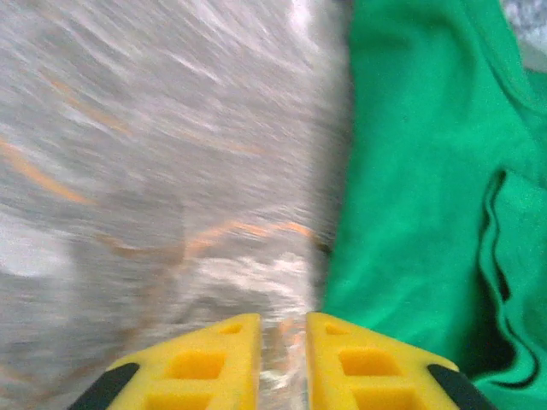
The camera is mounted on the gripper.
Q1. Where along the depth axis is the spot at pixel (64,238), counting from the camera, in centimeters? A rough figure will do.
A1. 8 centimeters, roughly.

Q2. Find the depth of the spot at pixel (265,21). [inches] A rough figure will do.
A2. It's 4 inches away.

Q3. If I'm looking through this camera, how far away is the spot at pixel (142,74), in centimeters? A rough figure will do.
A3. Approximately 9 centimeters.

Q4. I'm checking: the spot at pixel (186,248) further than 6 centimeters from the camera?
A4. yes

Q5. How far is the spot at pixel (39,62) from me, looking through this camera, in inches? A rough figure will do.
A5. Somewhere near 3 inches.

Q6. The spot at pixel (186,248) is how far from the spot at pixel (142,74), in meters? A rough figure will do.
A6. approx 0.05 meters

